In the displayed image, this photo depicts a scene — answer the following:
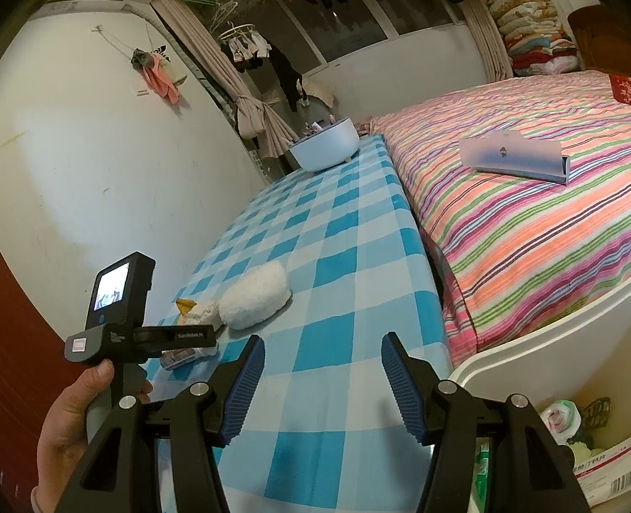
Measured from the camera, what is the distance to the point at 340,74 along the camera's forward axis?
2054mm

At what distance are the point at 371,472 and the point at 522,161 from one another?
0.33 m

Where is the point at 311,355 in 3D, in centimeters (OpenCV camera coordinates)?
(-0.4, 8.4, 20.9)

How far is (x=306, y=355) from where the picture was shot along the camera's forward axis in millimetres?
211

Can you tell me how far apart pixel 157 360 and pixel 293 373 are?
30.6 centimetres

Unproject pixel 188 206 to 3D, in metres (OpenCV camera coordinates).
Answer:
(-0.524, -0.211, 0.962)

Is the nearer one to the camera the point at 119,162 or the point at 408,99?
the point at 119,162

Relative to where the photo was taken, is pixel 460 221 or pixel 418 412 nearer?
pixel 418 412

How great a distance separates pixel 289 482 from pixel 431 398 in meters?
0.12

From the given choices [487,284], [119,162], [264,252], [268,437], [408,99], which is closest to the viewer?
[268,437]

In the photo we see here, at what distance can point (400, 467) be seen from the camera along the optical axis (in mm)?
100

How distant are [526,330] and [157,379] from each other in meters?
0.47

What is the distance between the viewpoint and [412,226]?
0.29 m

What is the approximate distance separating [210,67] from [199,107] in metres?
0.40

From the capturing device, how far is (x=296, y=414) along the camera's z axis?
0.542ft

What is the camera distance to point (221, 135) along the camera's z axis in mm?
1345

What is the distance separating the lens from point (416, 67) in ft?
6.20

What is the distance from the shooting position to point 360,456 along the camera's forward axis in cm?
11.7

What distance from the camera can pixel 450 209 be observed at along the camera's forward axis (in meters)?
0.29

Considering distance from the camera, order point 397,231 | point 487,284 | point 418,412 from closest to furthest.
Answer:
1. point 418,412
2. point 487,284
3. point 397,231

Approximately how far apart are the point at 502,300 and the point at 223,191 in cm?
127.0

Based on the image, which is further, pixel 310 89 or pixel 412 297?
pixel 310 89

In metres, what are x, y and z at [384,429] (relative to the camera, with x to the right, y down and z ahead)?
(0.041, 0.103, 0.126)
